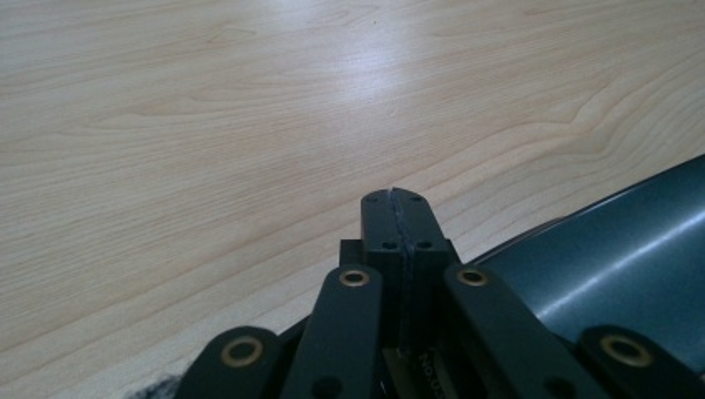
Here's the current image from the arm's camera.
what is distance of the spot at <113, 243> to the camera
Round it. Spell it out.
fifteen centimetres
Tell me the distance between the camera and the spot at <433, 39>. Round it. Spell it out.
twenty-six centimetres
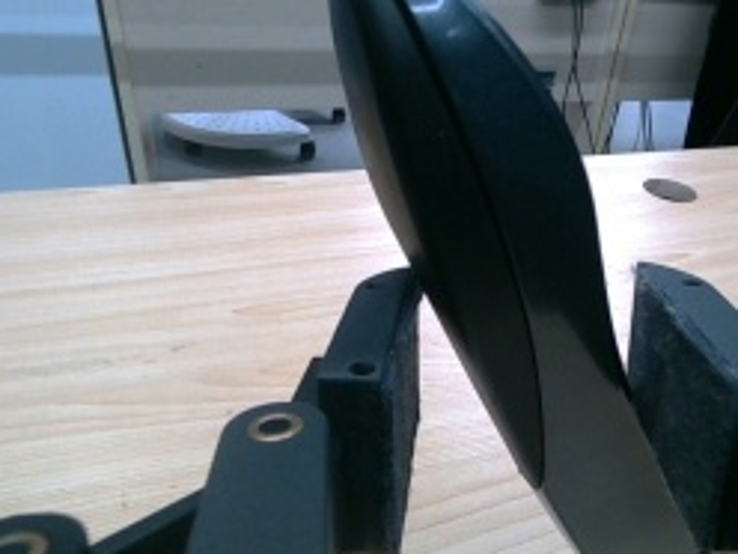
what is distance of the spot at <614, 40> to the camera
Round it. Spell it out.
one hundred fifty-three centimetres
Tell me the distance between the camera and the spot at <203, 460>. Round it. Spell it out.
twenty-nine centimetres
